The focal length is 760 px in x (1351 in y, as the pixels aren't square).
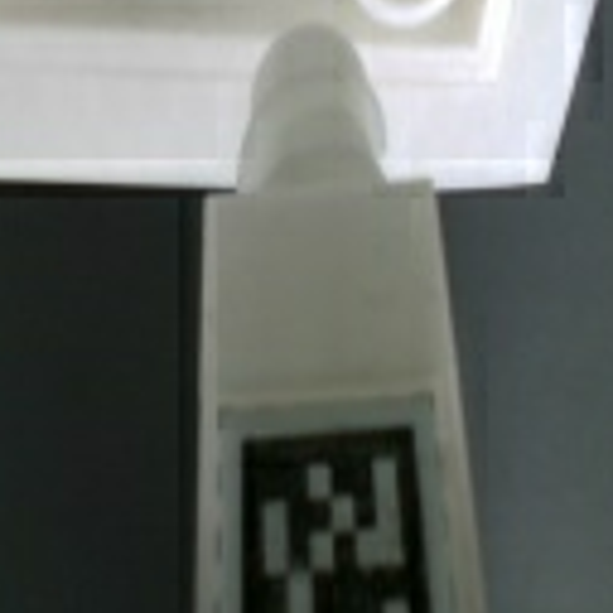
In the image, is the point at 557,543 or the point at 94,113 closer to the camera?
the point at 94,113

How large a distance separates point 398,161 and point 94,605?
0.21 m

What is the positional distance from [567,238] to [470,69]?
8.7cm

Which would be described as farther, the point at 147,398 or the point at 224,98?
the point at 147,398

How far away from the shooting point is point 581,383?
0.966 ft

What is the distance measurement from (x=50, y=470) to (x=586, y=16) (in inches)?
8.50

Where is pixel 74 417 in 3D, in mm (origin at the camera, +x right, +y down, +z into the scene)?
(-87, 24, 286)

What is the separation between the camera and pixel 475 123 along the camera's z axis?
198mm

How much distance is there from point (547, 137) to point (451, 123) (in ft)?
0.09

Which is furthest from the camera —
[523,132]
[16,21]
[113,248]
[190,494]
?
[190,494]

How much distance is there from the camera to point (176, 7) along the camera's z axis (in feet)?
0.61

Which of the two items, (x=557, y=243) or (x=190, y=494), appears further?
(x=190, y=494)

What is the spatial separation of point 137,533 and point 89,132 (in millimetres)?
152

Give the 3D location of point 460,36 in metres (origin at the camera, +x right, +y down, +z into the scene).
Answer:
(0.038, -0.037, 0.188)

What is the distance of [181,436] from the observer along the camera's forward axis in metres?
0.29

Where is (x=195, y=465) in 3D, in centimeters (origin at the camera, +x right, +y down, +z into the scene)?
(-4.4, 3.6, 30.3)

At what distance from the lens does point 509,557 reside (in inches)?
13.62

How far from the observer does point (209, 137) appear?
0.19 metres

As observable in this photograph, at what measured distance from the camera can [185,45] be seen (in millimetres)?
184

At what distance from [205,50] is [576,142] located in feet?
0.41

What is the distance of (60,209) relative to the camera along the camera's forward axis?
0.793 ft

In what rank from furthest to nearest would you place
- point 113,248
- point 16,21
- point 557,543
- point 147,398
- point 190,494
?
point 557,543
point 190,494
point 147,398
point 113,248
point 16,21

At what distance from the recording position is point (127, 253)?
251 millimetres
